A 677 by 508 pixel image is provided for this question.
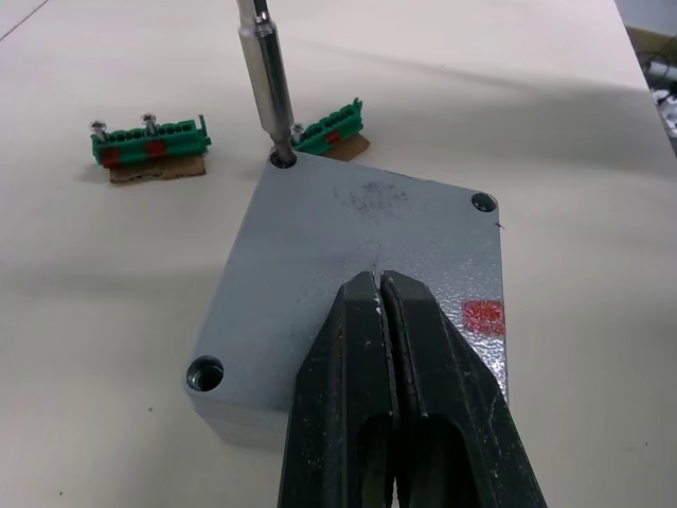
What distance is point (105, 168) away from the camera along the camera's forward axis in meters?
0.178

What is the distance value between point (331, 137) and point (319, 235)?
0.287ft

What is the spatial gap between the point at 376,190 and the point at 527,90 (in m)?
0.178

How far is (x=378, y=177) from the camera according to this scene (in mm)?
124

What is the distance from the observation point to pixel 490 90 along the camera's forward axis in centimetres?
24.1

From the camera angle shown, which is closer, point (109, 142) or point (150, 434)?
point (150, 434)

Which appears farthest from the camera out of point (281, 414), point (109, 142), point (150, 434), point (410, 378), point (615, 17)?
point (615, 17)

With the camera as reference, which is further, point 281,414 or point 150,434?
point 150,434

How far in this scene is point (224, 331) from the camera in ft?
0.313

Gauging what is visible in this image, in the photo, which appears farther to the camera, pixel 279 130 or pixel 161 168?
pixel 161 168

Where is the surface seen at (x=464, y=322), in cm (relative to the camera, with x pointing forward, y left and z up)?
(10.0, -3.0, -1.7)

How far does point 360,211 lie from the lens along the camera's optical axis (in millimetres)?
117

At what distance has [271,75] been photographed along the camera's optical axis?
0.116 metres

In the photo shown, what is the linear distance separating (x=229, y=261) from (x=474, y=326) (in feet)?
0.202

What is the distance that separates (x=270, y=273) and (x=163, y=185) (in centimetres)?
9.8

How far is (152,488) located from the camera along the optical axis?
10.9 cm

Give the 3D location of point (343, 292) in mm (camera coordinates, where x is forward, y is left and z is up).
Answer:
(90, -1, -8)

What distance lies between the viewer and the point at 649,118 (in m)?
0.244

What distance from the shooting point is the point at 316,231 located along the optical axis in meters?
0.113

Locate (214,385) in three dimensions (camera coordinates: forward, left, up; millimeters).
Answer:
(91, 27, -29)

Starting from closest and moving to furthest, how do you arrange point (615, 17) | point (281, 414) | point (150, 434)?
point (281, 414) < point (150, 434) < point (615, 17)

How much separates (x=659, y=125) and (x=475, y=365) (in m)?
0.257

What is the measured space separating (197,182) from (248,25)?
9.1 centimetres
